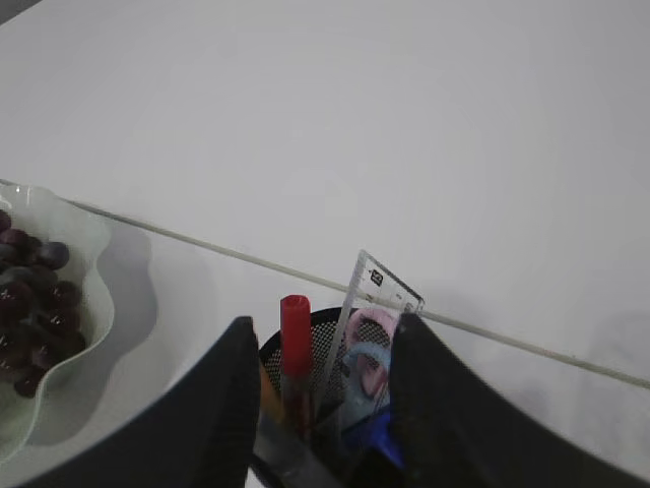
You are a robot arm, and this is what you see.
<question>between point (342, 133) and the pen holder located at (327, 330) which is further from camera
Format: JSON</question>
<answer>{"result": "point (342, 133)"}</answer>
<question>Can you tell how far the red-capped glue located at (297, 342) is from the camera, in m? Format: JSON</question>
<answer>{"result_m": 0.194}</answer>
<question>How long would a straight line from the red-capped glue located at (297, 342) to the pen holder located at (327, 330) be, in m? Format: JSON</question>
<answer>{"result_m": 0.022}</answer>
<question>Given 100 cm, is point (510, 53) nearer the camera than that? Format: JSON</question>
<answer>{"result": true}</answer>
